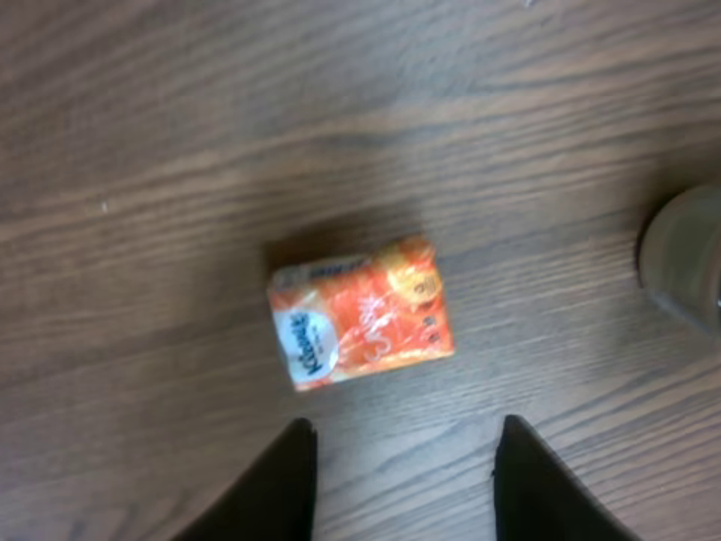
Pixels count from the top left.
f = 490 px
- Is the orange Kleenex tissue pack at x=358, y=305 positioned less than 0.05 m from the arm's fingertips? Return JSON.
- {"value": false}
